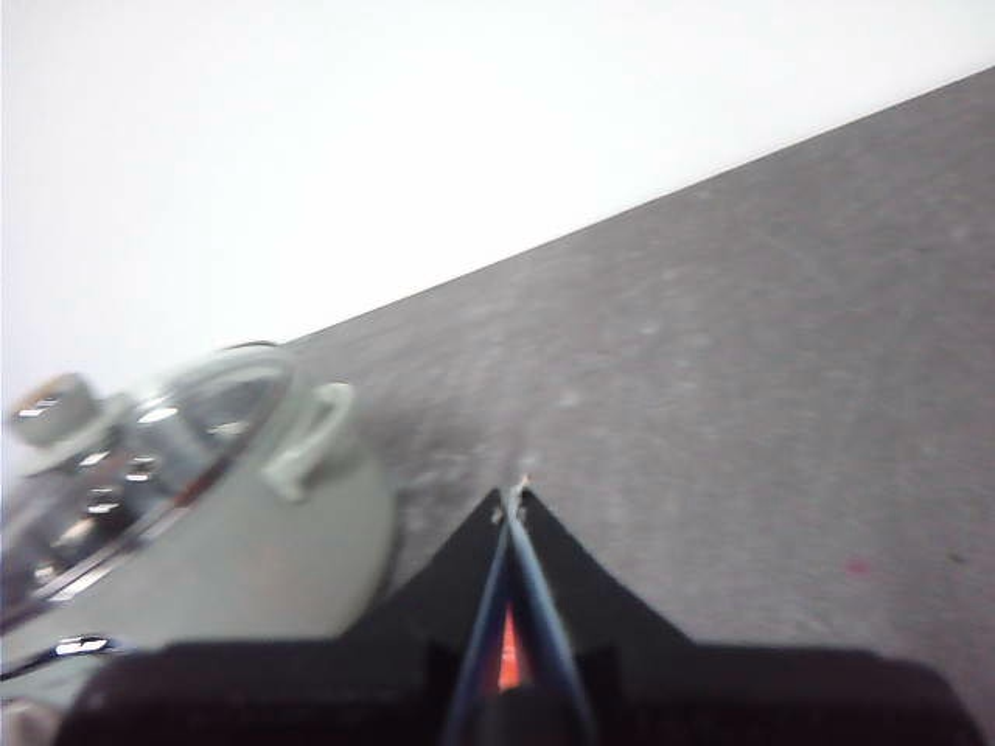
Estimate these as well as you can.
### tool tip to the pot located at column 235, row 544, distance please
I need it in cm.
24.9 centimeters.

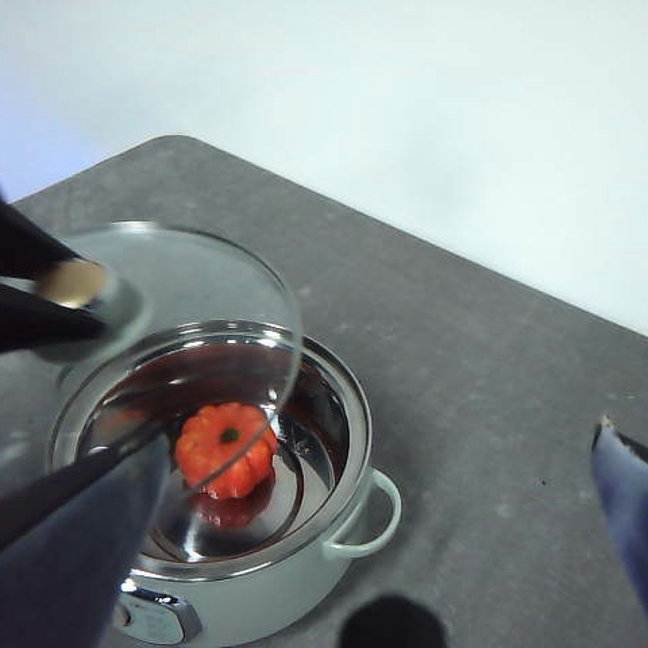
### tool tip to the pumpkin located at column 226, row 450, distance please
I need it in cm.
38.7 centimeters.

